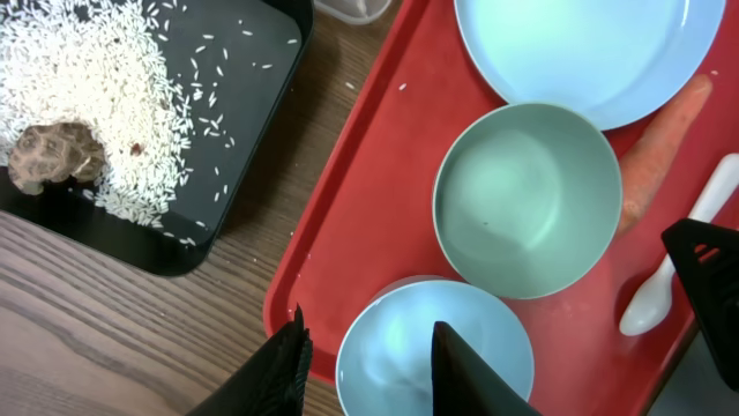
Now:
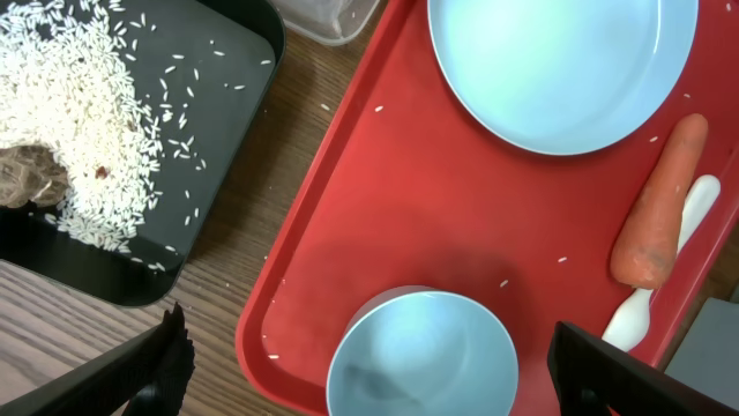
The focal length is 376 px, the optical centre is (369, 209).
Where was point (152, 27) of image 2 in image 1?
[184, 7]
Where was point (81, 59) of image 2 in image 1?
[116, 40]
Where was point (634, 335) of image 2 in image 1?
[655, 314]
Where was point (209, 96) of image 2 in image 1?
[238, 75]
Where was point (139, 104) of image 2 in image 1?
[171, 83]
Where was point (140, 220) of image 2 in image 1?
[172, 196]
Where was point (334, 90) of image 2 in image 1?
[358, 69]
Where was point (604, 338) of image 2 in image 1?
[623, 319]
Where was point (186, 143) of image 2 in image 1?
[216, 121]
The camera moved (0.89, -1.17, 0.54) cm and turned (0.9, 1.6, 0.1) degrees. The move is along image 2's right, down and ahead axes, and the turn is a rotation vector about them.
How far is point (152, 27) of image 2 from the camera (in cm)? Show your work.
In image 1: (184, 7)
Lens distortion: small
Without the rotation = (184, 7) rotated by (-0.9, -1.6, -0.1) degrees = (172, 12)
Parallax in x = 172 - 152 = 20 px
Pixels from centre = 172 - 369 = -197 px
Depth = (focal length · move right - pixels from centre · move ahead) / parallax = (376 · 0.89 - (-197) · 0.54) / 20 = (334.64 - (-106.38)) / 20 = 441.02 / 20 = 22.1 cm
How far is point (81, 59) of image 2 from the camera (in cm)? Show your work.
In image 1: (116, 40)
Lens distortion: small
Without the rotation = (116, 40) rotated by (-0.9, -1.6, -0.1) degrees = (102, 44)
Parallax in x = 102 - 81 = 21 px
Pixels from centre = 102 - 369 = -267 px
Depth = (focal length · move right - pixels from centre · move ahead) / parallax = (376 · 0.89 - (-267) · 0.54) / 21 = (334.64 - (-144.18)) / 21 = 478.82 / 21 = 22.8 cm
